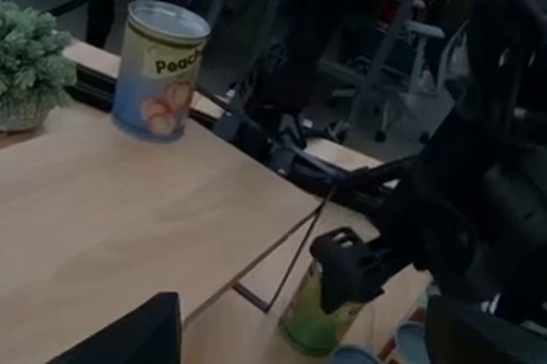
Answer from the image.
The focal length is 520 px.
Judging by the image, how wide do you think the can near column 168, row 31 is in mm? 61
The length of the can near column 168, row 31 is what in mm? 116
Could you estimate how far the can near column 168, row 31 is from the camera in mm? 409
